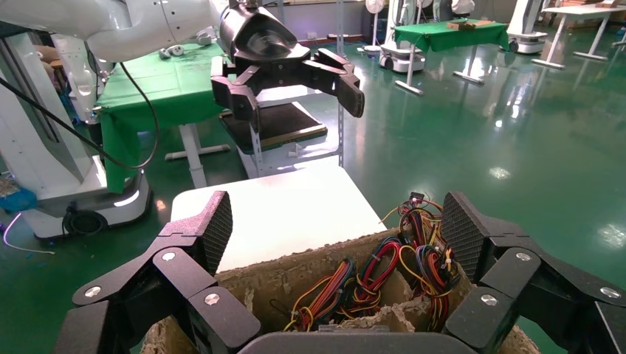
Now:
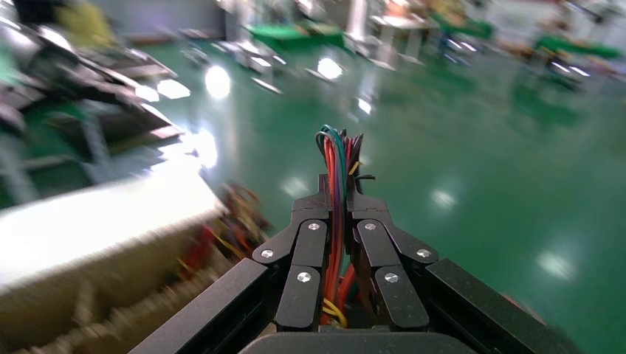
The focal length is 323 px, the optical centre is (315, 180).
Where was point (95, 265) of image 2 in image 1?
[271, 273]
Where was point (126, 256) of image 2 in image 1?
[301, 268]
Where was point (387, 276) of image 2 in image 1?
on the gripper
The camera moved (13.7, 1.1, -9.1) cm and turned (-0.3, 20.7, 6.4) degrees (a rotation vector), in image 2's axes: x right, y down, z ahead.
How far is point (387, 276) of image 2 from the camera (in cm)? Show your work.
Same point in image 1: it moves with the camera, so can't triangulate
Depth ≈ 9.0 cm
